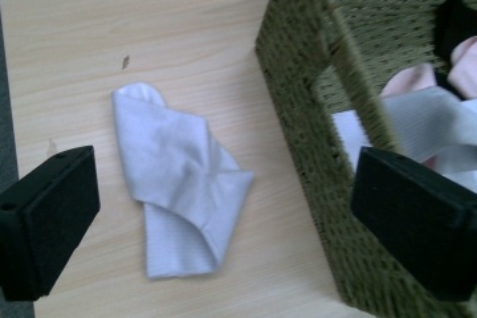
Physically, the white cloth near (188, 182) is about 0.136 m in length.
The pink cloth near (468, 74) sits 0.280 m from the camera.
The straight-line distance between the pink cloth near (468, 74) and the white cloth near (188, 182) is 0.292 m.
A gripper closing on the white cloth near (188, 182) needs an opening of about 0.096 m.
